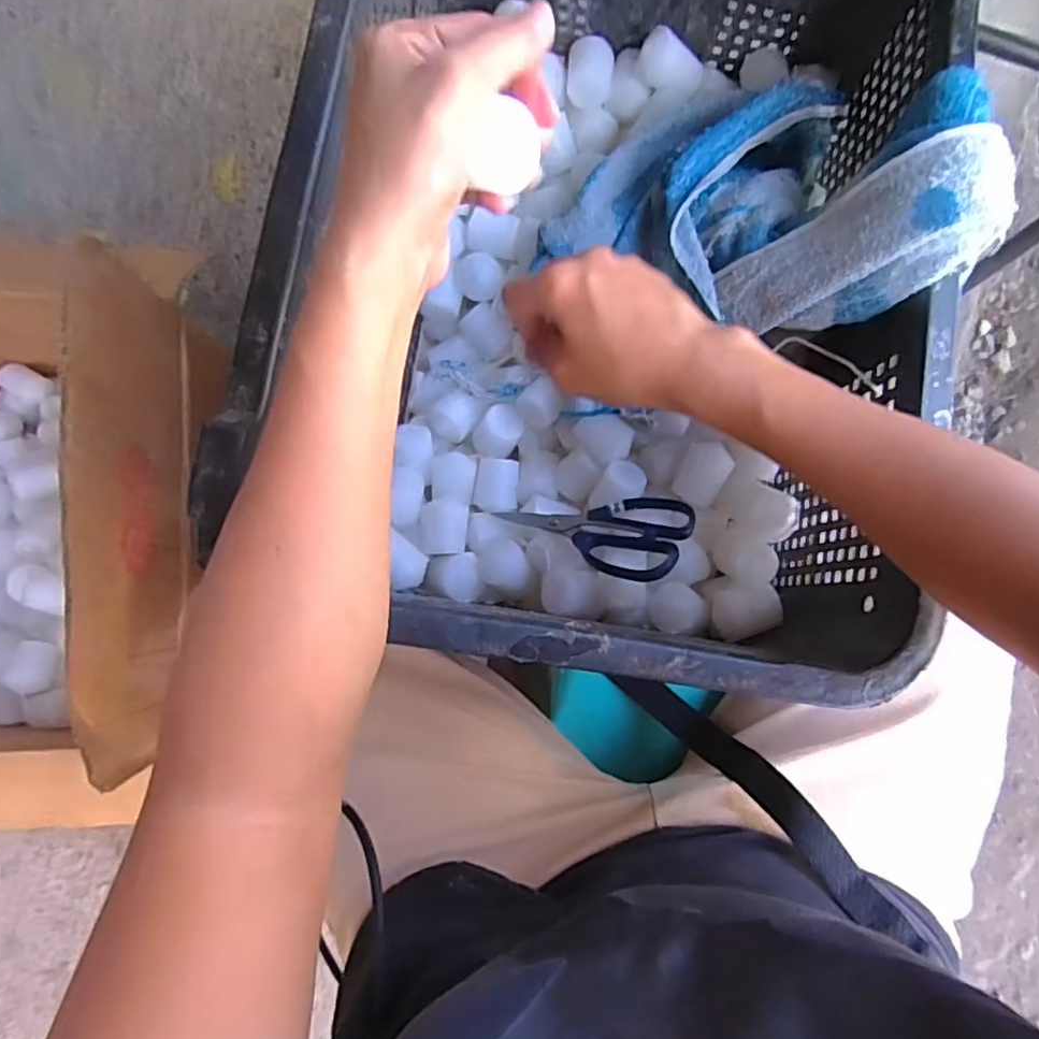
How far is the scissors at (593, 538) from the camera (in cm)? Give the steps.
Opposite edges: (509, 523), (687, 505)
Real size parallel to the image plane ≈ 13.4 cm
Apparent size = sqrt((687 - 509)^2 + (523 - 505)^2) = 179 px
Focal length ≈ 670 px
Depth = focal length * real size / apparent size = 670 * 13.4 / 179 = 50.2 cm
